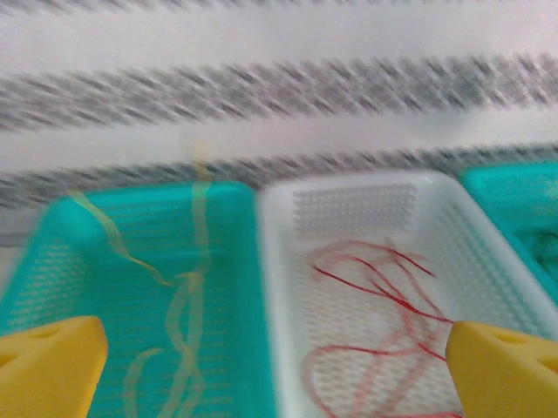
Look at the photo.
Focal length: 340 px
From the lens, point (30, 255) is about 37 centimetres away.
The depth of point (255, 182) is 53 centimetres.
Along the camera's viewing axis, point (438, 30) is 39 centimetres out.
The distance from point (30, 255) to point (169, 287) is 16 centimetres.
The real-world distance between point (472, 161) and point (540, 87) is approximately 13 centimetres.
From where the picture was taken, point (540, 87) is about 45 centimetres away.
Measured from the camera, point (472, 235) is 41 centimetres away.
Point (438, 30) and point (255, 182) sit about 30 centimetres from each other.
